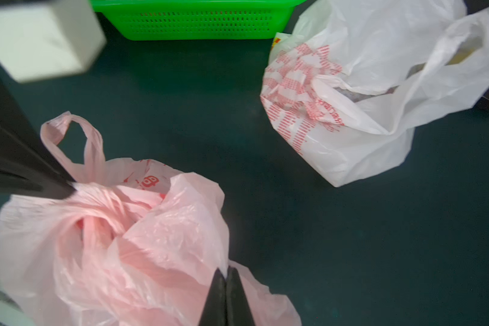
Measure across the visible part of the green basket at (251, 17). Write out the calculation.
Physical size ≈ 29.5 cm
Edges: (103, 14), (291, 14)
Size in the image = 291 - 103 = 188 px
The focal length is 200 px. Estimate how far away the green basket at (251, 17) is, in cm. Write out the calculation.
Distance = focal length * physical size / size in the image = 200 * 29.5 / 188 = 31.4 cm
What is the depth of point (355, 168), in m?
0.265
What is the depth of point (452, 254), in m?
0.274
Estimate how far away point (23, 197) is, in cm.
15.1
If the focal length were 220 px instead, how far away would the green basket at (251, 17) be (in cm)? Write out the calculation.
Distance = focal length * physical size / size in the image = 220 * 29.5 / 188 = 34.5 cm
